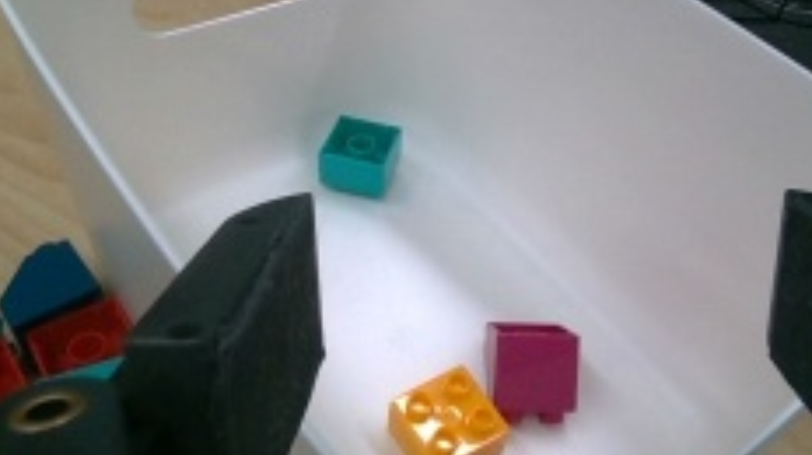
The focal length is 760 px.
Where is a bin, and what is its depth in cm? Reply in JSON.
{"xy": [565, 33], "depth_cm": 30.0}
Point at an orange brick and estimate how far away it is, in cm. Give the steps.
Location: (453, 432)
Edge pixels: (403, 453), (493, 399)
Span in pixels = √((493 - 403)² + (453 - 399)²) = 105 px
True span ≈ 3.7 cm
Distance from the camera = focal length · true span / span in pixels = 760 · 3.7 / 105 = 26.8 cm
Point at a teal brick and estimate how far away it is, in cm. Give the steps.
Location: (362, 159)
Edge pixels: (349, 194), (368, 119)
Span in pixels = √((368 - 349)² + (194 - 119)²) = 77 px
True span ≈ 3.7 cm
Distance from the camera = focal length · true span / span in pixels = 760 · 3.7 / 77 = 36.5 cm
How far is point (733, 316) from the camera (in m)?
0.286
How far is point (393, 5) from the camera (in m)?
0.350
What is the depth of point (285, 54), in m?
0.342
